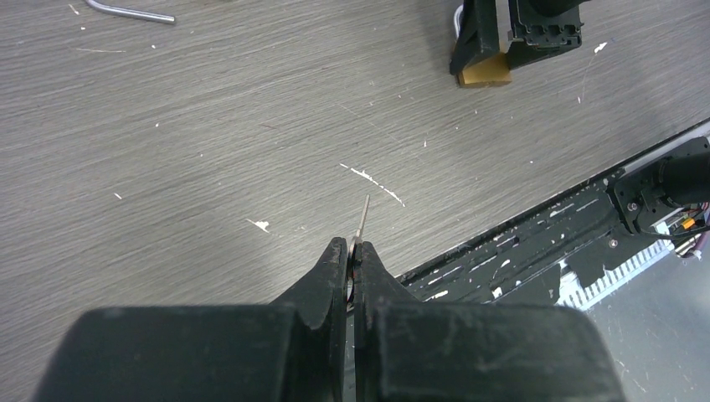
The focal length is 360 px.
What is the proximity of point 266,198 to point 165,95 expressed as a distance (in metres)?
0.129

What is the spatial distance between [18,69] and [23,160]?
0.076m

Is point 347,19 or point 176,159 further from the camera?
point 347,19

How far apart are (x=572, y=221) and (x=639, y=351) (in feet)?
0.592

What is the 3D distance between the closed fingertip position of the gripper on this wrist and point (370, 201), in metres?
0.218

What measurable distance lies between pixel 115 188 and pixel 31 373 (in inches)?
6.02

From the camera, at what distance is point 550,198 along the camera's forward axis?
16.90 inches

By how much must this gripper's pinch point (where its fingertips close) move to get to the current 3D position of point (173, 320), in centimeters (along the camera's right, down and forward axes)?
(-1.5, -0.7, -11.6)

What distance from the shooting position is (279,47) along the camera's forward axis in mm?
355

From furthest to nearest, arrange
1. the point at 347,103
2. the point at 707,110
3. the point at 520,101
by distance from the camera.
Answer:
the point at 707,110 > the point at 520,101 > the point at 347,103

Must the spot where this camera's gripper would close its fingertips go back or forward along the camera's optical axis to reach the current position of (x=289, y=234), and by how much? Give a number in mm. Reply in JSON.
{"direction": "forward", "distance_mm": 190}

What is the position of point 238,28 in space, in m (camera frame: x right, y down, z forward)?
(-0.112, -0.168, 0.346)

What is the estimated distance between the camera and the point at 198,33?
0.336 m

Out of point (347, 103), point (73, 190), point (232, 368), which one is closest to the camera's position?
point (232, 368)

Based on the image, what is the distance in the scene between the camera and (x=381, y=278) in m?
0.099

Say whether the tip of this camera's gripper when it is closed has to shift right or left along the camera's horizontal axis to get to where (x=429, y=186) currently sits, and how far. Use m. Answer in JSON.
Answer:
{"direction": "right", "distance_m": 0.083}

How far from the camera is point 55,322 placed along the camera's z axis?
0.283 metres

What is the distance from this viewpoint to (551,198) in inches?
16.96

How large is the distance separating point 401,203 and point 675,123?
438 millimetres

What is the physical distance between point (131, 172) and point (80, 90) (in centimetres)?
8.0

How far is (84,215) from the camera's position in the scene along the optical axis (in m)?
0.295

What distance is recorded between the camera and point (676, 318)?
18.20 inches

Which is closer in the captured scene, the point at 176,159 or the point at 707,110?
the point at 176,159

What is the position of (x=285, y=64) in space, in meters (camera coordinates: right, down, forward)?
(-0.069, -0.137, 0.355)

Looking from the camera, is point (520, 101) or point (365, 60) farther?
point (520, 101)

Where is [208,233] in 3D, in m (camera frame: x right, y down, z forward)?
(-0.129, 0.026, 0.320)

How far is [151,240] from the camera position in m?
0.307
